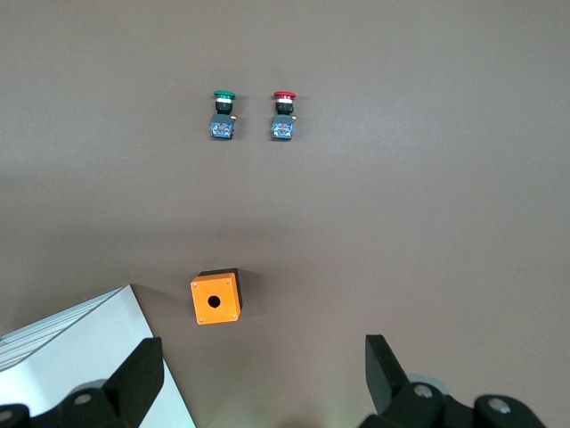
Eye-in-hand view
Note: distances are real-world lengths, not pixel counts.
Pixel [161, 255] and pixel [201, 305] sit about 5.2 in from each other.
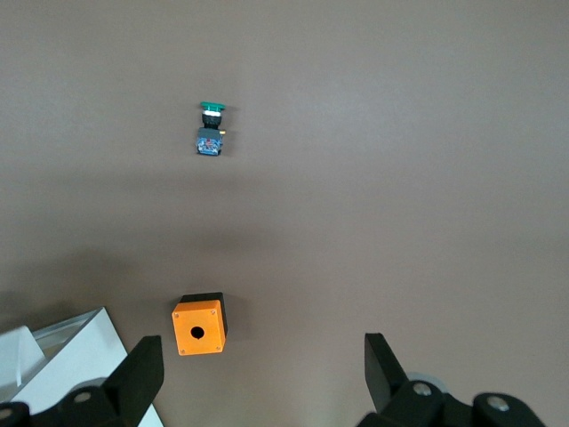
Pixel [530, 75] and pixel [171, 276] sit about 26.5 in from each other.
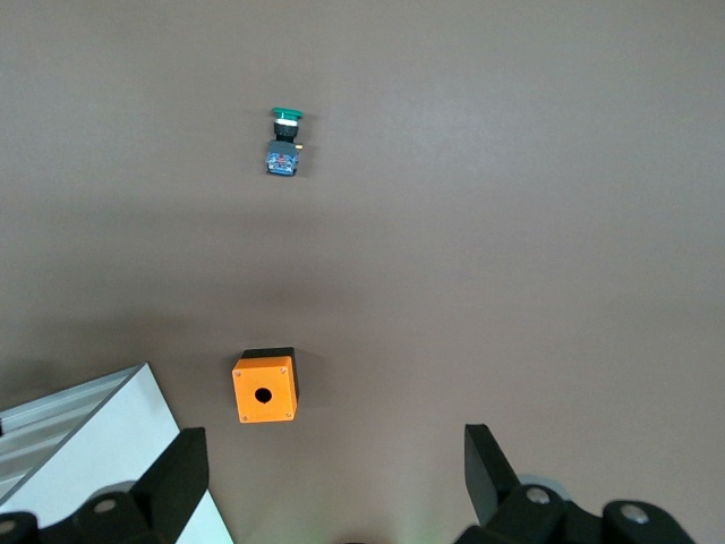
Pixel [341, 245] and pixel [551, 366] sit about 13.8 in from each other.
